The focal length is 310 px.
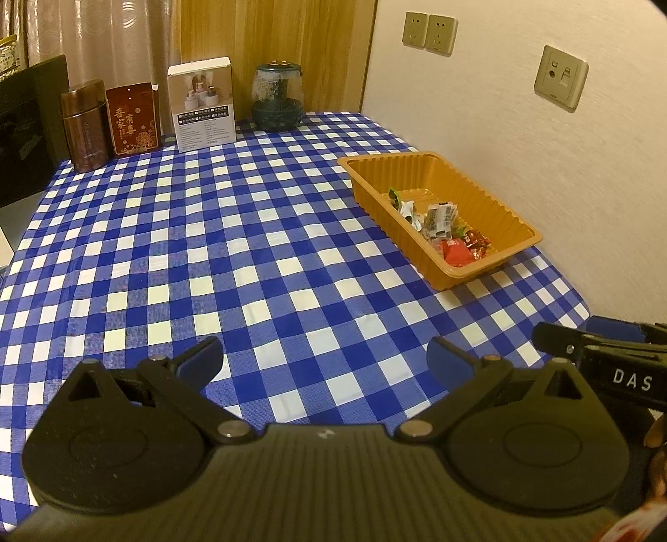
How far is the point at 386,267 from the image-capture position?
39.9 centimetres

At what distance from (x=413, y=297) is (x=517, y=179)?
1.072 feet

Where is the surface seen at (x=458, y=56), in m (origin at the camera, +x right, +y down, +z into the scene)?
(0.277, -0.429, 0.494)

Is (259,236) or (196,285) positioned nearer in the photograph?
(196,285)

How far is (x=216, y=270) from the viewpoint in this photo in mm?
372

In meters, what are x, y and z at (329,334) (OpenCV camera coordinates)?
(0.006, 0.074, 0.318)

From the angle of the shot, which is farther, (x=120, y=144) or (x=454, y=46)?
(x=120, y=144)

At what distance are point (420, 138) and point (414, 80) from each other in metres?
0.15

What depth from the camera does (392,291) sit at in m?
0.37

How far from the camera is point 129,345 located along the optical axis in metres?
0.28

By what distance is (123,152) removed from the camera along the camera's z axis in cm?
57.1

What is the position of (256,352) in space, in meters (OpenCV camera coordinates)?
(-0.068, 0.089, 0.296)

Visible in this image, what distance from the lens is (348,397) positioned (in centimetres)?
26.8

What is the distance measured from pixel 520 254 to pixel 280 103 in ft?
1.95

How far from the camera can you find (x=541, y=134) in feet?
1.29

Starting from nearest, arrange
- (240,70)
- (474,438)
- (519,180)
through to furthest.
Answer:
(474,438) < (519,180) < (240,70)

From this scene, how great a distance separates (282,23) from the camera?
0.60m

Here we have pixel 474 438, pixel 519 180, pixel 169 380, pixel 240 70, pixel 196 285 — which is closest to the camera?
pixel 474 438

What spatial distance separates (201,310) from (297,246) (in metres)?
0.15

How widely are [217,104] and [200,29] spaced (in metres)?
0.23

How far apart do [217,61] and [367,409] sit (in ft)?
2.25

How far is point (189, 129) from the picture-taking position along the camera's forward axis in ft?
1.91

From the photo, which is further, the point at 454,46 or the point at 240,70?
the point at 240,70
